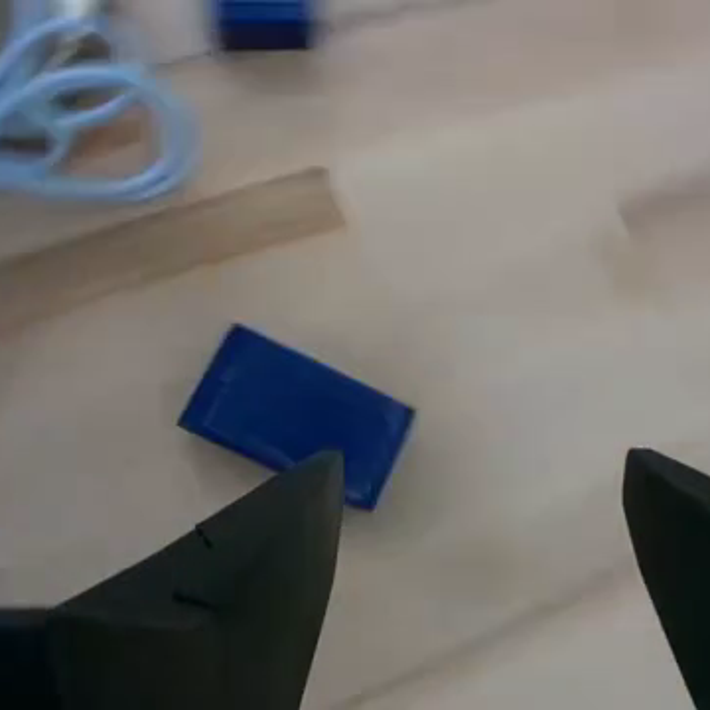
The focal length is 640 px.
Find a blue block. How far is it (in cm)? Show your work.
Location: (296, 417)
Endpoints: (204, 373), (395, 462)
Apparent size = √((395 − 204)² + (462 − 373)²) = 211 px
True size ≈ 6.0 cm
Depth = focal length × true size ÷ apparent size = 640 × 6.0 ÷ 211 = 18.2 cm
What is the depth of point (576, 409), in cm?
21.1
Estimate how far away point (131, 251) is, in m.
0.196
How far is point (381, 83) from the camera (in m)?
0.216
